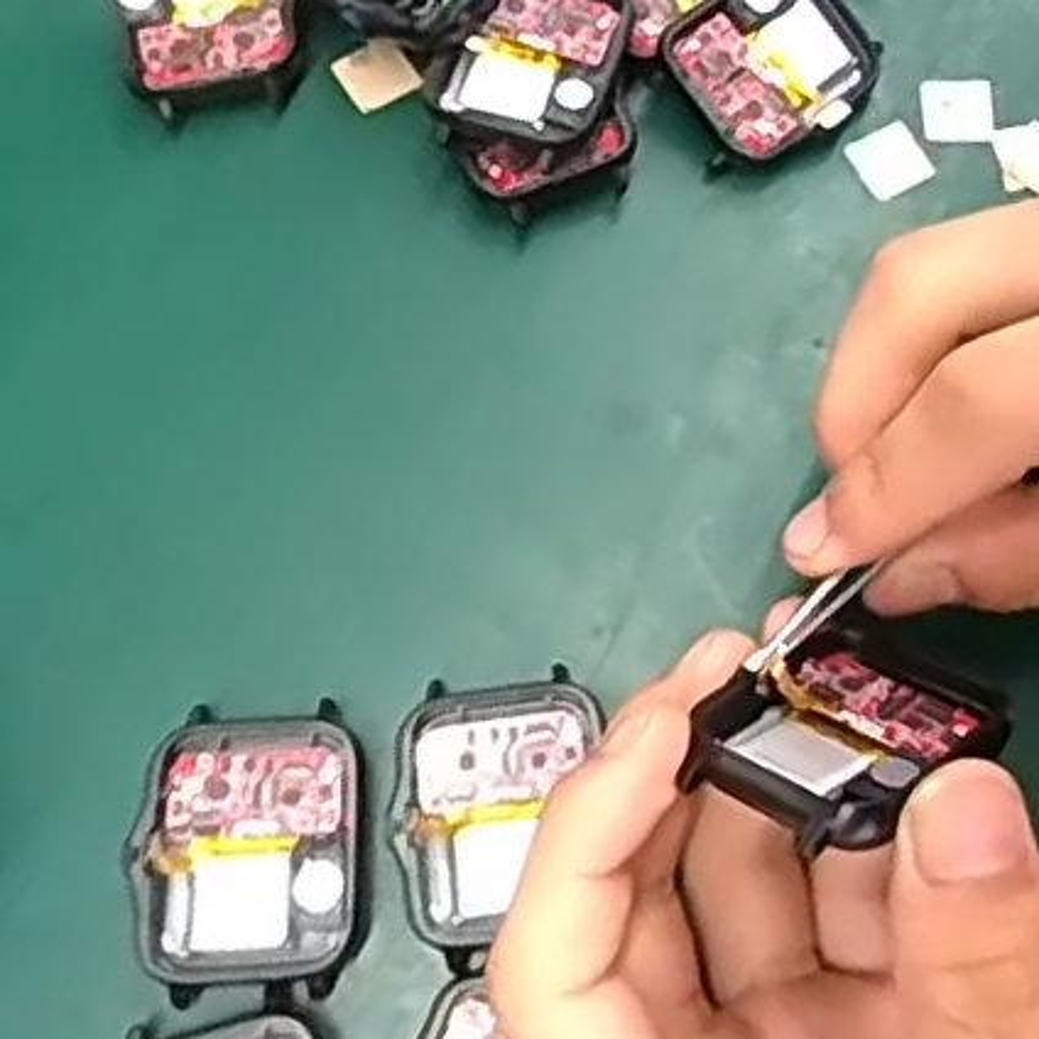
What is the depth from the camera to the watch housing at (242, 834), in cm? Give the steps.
Opposite edges: (194, 707), (192, 1001)
Actual size across the line of sight ≈ 5.2 cm
Size in the image = sqrt((194 - 192)^2 + (1001 - 707)^2) = 294 px
Focal length ≈ 1430 px
Distance from the camera = focal length * actual size / size in the image = 1430 * 5.2 / 294 = 25.3 cm
